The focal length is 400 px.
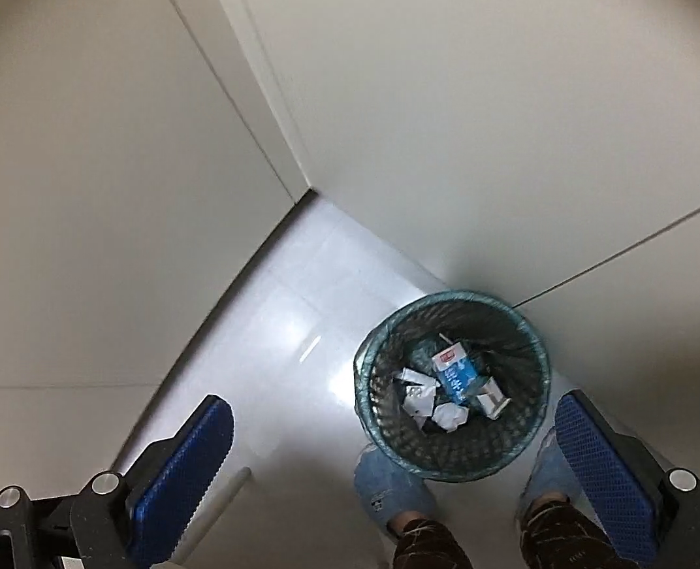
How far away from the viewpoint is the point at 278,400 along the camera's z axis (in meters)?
0.80

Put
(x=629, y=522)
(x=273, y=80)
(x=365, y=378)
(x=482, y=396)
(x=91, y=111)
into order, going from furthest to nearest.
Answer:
(x=482, y=396), (x=365, y=378), (x=273, y=80), (x=91, y=111), (x=629, y=522)

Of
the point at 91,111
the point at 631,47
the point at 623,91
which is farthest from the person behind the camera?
the point at 91,111

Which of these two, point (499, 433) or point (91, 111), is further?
point (499, 433)

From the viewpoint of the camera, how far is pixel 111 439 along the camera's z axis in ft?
2.18

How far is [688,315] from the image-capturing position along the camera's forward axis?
22.8 cm

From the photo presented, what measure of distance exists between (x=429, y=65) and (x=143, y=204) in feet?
1.16

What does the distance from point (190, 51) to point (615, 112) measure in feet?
1.22

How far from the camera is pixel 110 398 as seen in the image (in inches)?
23.18

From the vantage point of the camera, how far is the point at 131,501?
64mm

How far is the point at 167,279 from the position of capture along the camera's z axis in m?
0.56

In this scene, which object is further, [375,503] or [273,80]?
[375,503]

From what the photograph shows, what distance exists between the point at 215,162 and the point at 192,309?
0.30m

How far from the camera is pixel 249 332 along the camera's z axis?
0.83m

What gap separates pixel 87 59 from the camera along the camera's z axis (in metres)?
0.24

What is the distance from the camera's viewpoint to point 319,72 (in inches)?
13.05

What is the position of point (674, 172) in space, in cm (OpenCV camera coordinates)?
(16.1, -5.9, 14.8)

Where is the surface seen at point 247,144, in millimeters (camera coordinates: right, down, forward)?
(-144, -191, 521)

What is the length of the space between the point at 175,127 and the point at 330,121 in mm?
173

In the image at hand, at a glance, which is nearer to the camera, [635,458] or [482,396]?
[635,458]

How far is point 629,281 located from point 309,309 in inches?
25.17

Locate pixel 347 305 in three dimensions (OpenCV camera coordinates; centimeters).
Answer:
(-0.6, 4.2, 81.6)

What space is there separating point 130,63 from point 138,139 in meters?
0.09
